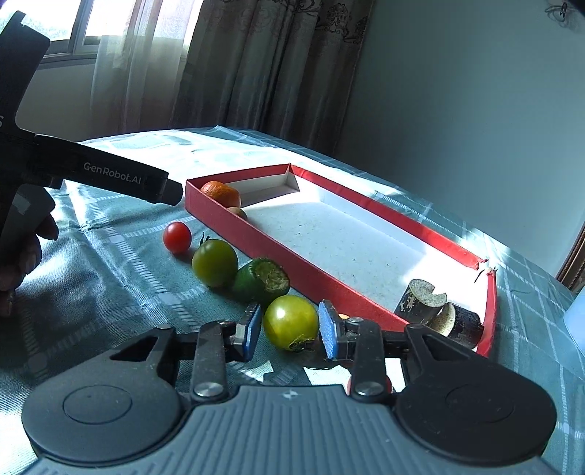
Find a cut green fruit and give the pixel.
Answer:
(262, 280)

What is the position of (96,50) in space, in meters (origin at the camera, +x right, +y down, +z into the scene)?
(-0.664, -0.667, 0.582)

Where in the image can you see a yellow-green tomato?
(291,322)

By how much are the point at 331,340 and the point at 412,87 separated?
1.277 m

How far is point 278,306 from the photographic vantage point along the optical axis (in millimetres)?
136

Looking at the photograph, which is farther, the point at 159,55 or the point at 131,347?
the point at 159,55

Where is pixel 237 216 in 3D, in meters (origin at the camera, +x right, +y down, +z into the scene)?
(-0.048, -0.026, 0.251)

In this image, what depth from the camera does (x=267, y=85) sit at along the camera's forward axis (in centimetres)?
96.4

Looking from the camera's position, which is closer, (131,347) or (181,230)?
(131,347)

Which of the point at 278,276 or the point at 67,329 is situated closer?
the point at 67,329

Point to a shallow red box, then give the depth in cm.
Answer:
[278, 252], 21.0 cm

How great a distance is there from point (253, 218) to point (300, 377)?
0.189 meters

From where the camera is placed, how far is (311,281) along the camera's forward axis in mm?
198

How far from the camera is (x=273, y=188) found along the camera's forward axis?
38.7 cm

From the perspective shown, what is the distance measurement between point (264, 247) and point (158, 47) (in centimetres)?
94.9

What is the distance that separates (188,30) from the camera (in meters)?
0.695

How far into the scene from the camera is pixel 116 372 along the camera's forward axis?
0.182 ft

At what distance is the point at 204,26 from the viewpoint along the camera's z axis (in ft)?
2.314

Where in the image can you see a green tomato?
(215, 262)

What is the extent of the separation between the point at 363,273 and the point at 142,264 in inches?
7.88

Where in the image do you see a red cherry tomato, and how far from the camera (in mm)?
(177, 238), 212 mm

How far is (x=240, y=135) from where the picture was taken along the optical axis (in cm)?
64.0

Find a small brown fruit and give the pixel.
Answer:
(238, 212)
